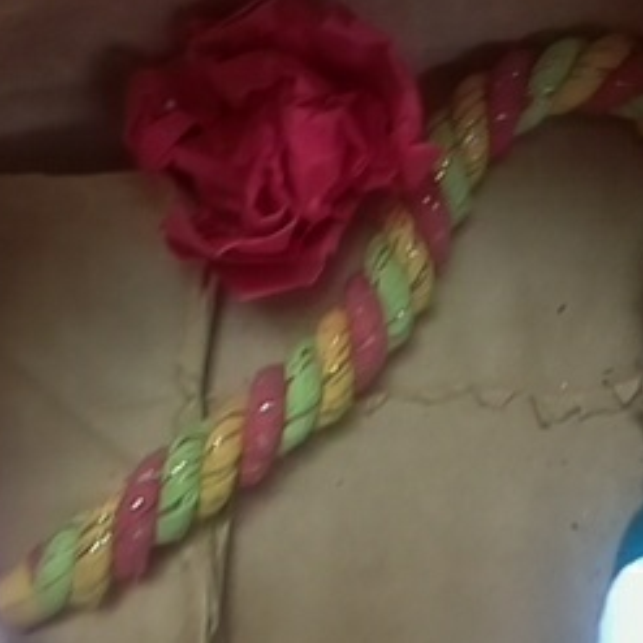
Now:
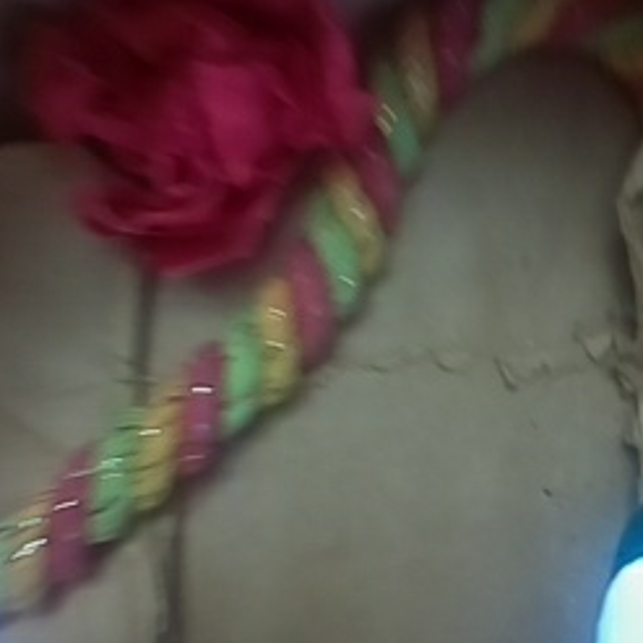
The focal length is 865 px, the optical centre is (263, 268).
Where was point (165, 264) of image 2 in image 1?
[237, 289]
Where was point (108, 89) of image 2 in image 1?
[198, 129]
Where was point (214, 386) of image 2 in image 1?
[275, 403]
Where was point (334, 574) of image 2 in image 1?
[374, 588]
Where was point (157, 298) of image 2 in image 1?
[223, 321]
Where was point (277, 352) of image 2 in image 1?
[332, 377]
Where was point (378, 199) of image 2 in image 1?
[430, 241]
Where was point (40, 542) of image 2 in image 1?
[107, 539]
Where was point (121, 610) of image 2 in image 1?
[173, 610]
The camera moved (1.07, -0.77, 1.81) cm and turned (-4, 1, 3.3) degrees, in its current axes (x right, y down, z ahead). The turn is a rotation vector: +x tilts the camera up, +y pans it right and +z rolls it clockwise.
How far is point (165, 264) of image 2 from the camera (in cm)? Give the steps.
Same point in image 1: (237, 289)
Lens distortion: small
Corrected for the turn = (237, 289) rotated by (4, -1, -3.3) degrees = (221, 231)
Shift in x = 221 - 165 = 56 px
Pixels from centre = 221 - 263 = -42 px
Depth = (focal length × move right - pixels from centre × move ahead) / shift = (865 × 1.07 - (-42) × 1.81) / 56 = (925.55 - (-76.02)) / 56 = 1001.57 / 56 = 17.9 cm
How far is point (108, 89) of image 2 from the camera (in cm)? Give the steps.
Same point in image 1: (198, 129)
Lens distortion: small
Corrected for the turn = (198, 129) rotated by (4, -1, -3.3) degrees = (172, 71)
Shift in x = 172 - 108 = 64 px
Pixels from centre = 172 - 263 = -91 px
Depth = (focal length × move right - pixels from centre × move ahead) / shift = (865 × 1.07 - (-91) × 1.81) / 64 = (925.55 - (-164.71)) / 64 = 1090.26 / 64 = 17.0 cm
